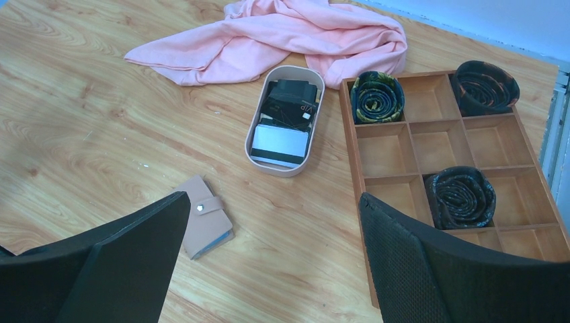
point (x=159, y=23) vs point (x=129, y=188) farther ... point (x=159, y=23)
point (x=464, y=121) depth value ... 0.450m
depth at point (x=401, y=64) ... 0.506m
point (x=295, y=77) depth ... 0.505m
est. distance point (x=129, y=188) to point (x=464, y=121) ... 0.551m
